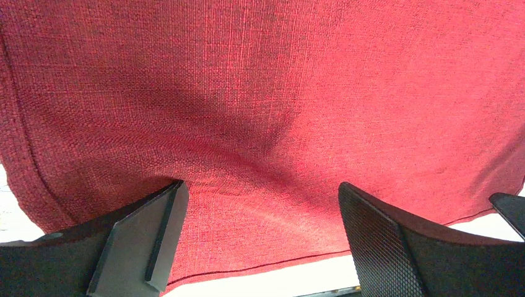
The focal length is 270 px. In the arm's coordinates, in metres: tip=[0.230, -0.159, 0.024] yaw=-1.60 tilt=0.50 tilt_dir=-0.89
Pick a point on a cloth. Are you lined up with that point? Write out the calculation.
Cloth: at (267, 99)
Spot straight below the gripper: (251, 171)
Offset right in the image ≈ 0.012 m
Offset up in the image ≈ 0.043 m
Image right, in the arm's axes = (cos(yaw), sin(yaw)) = (cos(-1.60), sin(-1.60)) = (-0.029, -1.000)
Image up, in the arm's axes = (-sin(yaw), cos(yaw)) = (1.000, -0.029)
Move = offset right × image right + offset up × image up = 0.012 × (-0.029, -1.000) + 0.043 × (1.000, -0.029) = (0.043, -0.013) m
Target = tip + move = (0.230, -0.159) + (0.043, -0.013) = (0.273, -0.172) m
Distance to move = √(0.043² + (-0.013)²) = 0.045 m
Lined up (within 0.02 m)? 0.045 ≥ 0.02, so no
